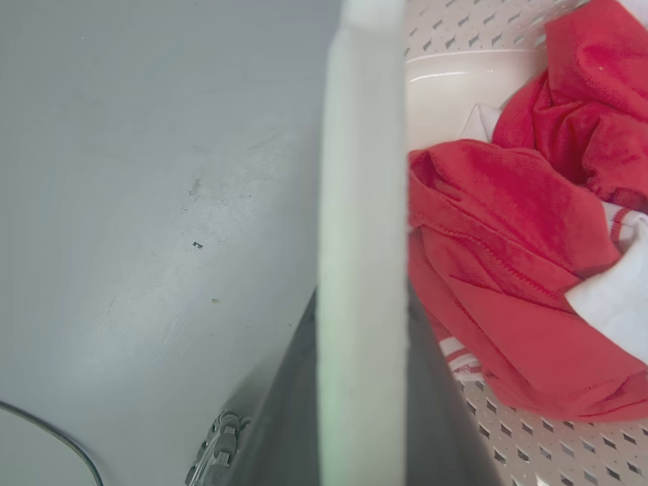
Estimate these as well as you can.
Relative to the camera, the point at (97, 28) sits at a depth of 378 millimeters.
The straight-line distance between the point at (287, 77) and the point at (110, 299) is 277 millimeters.
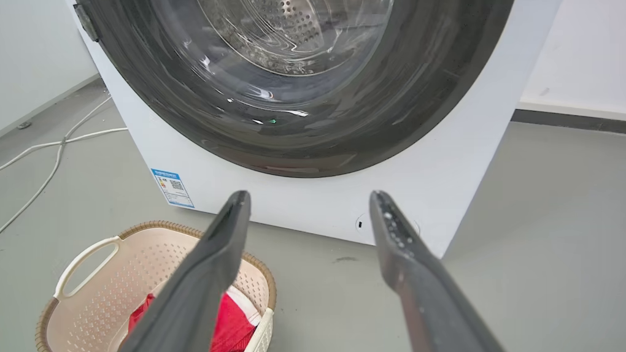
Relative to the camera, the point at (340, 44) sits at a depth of 381 millimeters.
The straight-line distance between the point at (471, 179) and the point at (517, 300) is 285 millimeters.
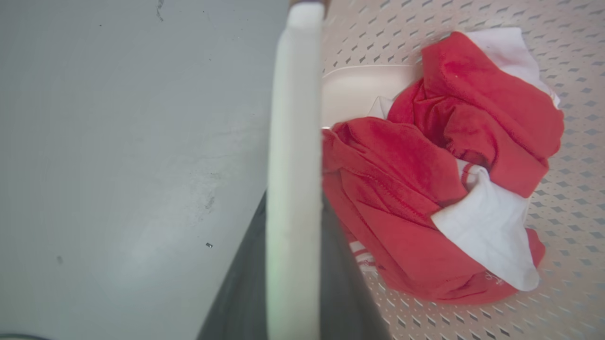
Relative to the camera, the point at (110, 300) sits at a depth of 310 millimeters.
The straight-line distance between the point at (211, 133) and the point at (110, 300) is 277 millimeters.
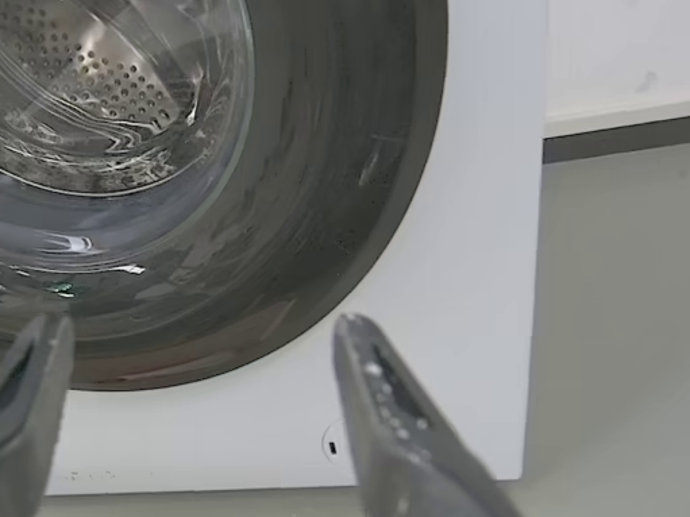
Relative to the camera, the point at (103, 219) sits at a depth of 464 millimeters.
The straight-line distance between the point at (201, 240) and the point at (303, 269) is 71 millimeters.
